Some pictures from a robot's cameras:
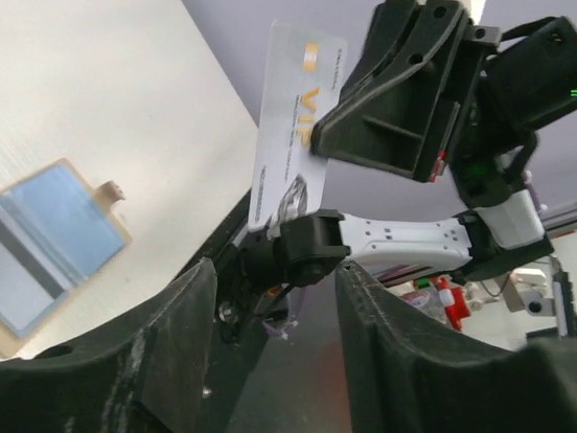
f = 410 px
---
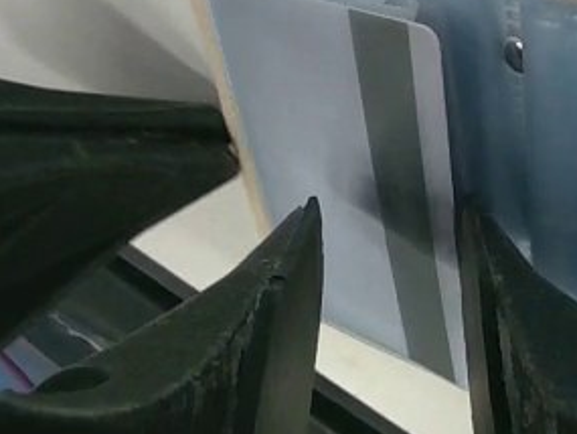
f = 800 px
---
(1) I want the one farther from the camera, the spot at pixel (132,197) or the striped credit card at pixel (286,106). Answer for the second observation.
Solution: From the camera's viewpoint, the farther of the spot at pixel (132,197) and the striped credit card at pixel (286,106) is the spot at pixel (132,197).
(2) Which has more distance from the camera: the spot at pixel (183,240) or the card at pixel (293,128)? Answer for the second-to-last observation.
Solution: Of the card at pixel (293,128) and the spot at pixel (183,240), the camera is farther from the spot at pixel (183,240).
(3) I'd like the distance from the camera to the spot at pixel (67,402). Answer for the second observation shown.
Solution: Relative to the camera, the spot at pixel (67,402) sits at a depth of 2.7 in.
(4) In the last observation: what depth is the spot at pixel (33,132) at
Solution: The image puts the spot at pixel (33,132) at a depth of 6.9 in.
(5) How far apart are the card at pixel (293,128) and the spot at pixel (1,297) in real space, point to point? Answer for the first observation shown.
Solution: Taking depth into account, the card at pixel (293,128) and the spot at pixel (1,297) are 10.3 in apart.
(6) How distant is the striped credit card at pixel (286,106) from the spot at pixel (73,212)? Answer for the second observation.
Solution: In the real scene, the spot at pixel (73,212) and the striped credit card at pixel (286,106) are separated by 2.2 in, point to point.
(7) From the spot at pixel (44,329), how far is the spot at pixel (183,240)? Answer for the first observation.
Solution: The Euclidean distance from the spot at pixel (44,329) to the spot at pixel (183,240) measures 7.5 in.
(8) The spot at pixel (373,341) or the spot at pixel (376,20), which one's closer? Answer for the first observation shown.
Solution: The nearer to the camera, of the spot at pixel (376,20) and the spot at pixel (373,341), is the spot at pixel (373,341).
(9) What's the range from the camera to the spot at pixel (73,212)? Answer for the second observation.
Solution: The camera's distance to the spot at pixel (73,212) comes out to 7.3 in.
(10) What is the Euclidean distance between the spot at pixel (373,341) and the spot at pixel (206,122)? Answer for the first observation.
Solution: The estimated distance from the spot at pixel (206,122) to the spot at pixel (373,341) is 23.0 in.
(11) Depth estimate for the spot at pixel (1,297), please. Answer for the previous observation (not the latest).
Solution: The camera sees the spot at pixel (1,297) at a depth of 11.8 in.
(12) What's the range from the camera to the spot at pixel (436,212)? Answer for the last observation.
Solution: The spot at pixel (436,212) is at a depth of 5.8 in.
